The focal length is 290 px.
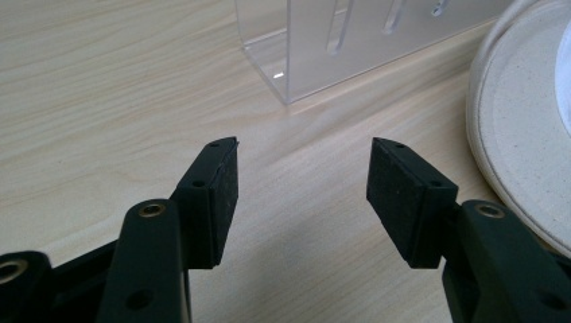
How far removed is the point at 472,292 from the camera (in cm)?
6.5

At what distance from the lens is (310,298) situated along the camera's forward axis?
122mm

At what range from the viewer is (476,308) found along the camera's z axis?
2.30 inches

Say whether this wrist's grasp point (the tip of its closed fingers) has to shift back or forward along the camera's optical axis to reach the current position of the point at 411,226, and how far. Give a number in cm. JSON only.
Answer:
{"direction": "back", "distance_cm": 3.2}

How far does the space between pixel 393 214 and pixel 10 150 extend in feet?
0.649

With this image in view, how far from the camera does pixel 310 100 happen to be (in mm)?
180

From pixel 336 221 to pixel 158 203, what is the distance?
0.088m

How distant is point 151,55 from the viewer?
0.201 m

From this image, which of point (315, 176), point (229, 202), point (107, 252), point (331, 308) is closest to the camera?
point (107, 252)

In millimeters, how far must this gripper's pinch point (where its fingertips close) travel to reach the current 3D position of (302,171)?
42

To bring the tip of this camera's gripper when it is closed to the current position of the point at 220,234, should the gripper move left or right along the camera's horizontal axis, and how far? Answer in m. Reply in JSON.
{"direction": "left", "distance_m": 0.028}

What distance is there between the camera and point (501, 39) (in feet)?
0.484

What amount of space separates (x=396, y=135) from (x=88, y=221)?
166 millimetres

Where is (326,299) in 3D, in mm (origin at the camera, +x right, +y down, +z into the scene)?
(17, 58, 122)

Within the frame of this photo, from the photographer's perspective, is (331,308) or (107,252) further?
(331,308)

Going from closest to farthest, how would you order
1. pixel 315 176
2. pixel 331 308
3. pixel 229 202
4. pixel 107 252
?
1. pixel 107 252
2. pixel 229 202
3. pixel 331 308
4. pixel 315 176

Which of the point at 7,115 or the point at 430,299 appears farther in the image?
the point at 7,115

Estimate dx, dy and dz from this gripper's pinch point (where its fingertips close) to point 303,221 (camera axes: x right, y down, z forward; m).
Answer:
(-0.001, 0.026, 0.028)

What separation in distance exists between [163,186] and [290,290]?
8.0cm

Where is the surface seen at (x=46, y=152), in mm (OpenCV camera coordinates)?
(-130, -5, 158)

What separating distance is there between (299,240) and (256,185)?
3.5cm

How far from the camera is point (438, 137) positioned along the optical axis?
16.6 centimetres

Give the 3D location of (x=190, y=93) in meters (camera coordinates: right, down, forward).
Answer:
(-0.059, -0.043, 0.182)

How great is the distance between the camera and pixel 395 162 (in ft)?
0.287

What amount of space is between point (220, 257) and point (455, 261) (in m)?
0.061

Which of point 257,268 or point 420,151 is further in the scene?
point 420,151

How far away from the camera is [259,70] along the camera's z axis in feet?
0.634
